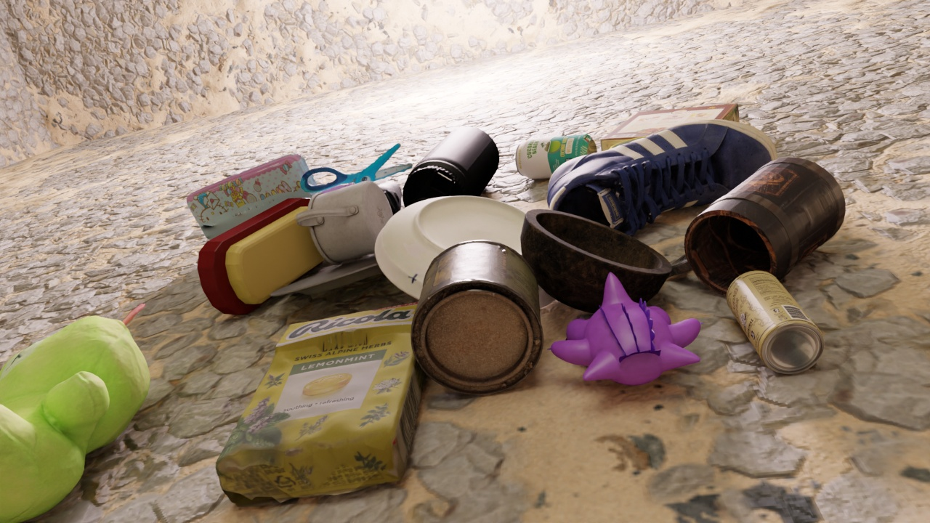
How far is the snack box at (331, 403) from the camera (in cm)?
47.2
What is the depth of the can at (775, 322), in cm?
44.4
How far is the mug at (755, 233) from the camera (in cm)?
54.4
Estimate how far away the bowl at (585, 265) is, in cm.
53.5
